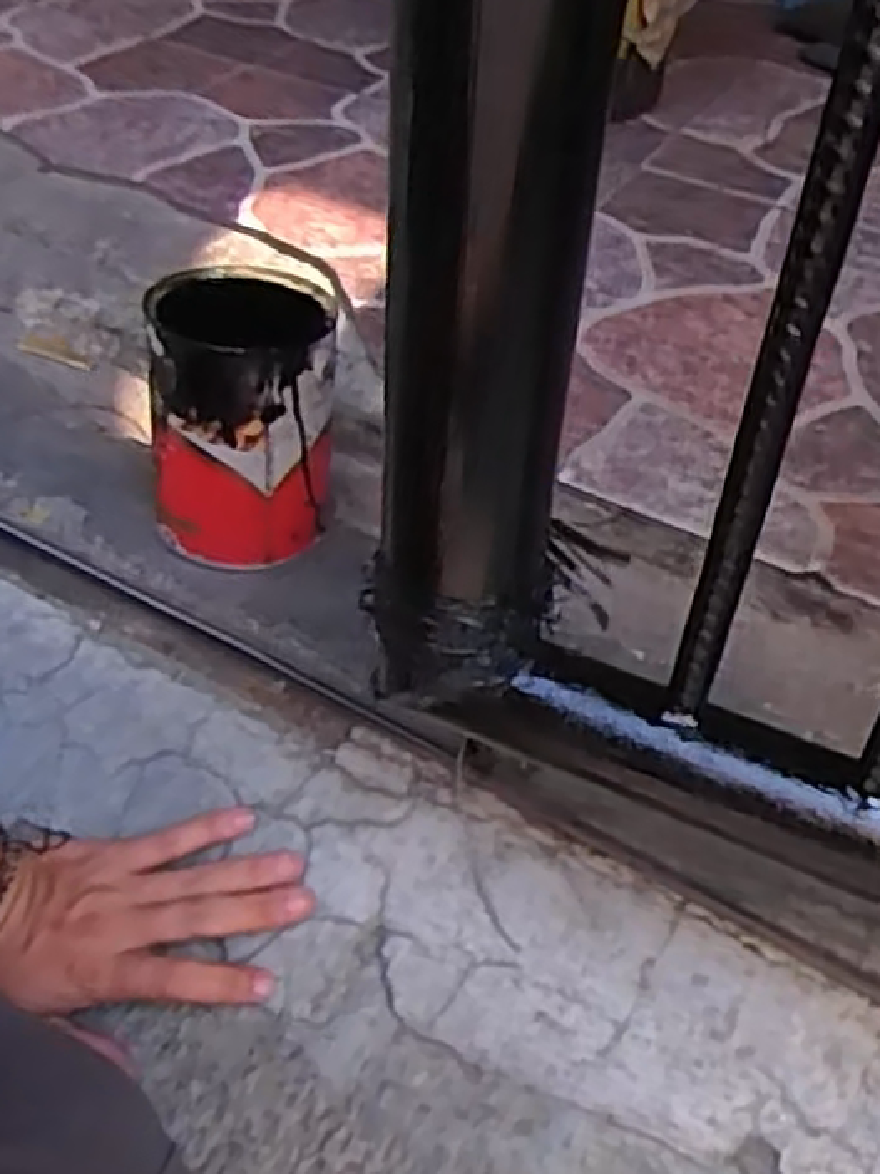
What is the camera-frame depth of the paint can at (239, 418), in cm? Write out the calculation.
Edges: (235, 265), (235, 570)
Physical span across the view ≈ 16.9 cm
Apparent span = 570 - 265 = 305 px
Focal length ≈ 1140 px
Distance = focal length * physical span / apparent span = 1140 * 16.9 / 305 = 63.2 cm
